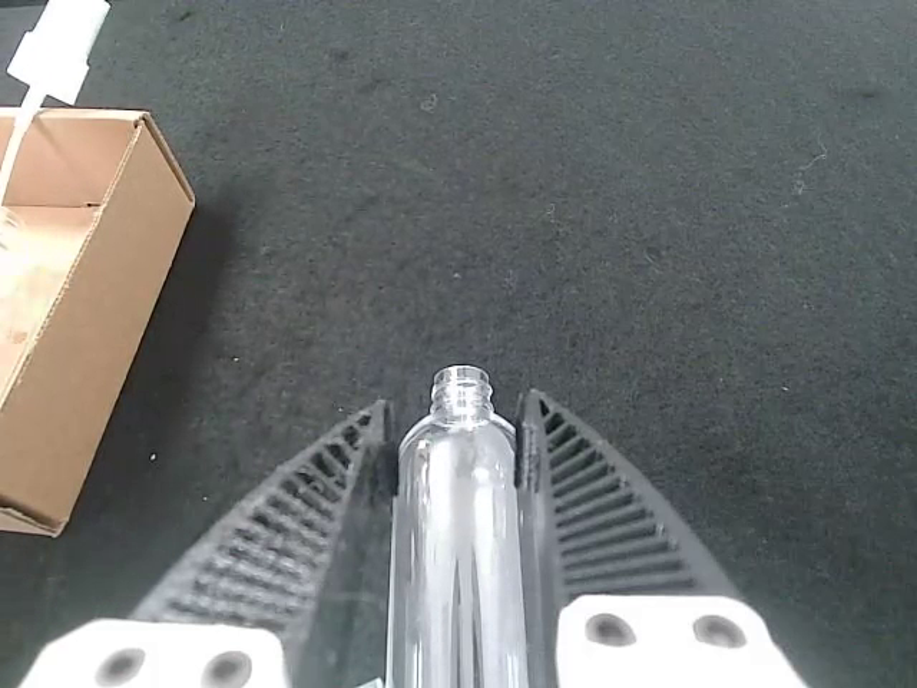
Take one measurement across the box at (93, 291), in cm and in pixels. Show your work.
Real size: about 14.2 cm
Endpoints: (80, 489), (105, 109)
Size in pixels = sqrt((105 - 80)^2 + (489 - 109)^2) = 381 px
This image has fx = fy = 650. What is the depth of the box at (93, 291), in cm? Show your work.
Depth = focal length * real size / size in pixels = 650 * 14.2 / 381 = 24.2 cm
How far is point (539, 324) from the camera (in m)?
0.250
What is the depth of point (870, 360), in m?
0.225
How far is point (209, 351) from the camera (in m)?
0.262
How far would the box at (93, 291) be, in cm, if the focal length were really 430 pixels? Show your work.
Depth = focal length * real size / size in pixels = 430 * 14.2 / 381 = 16.0 cm
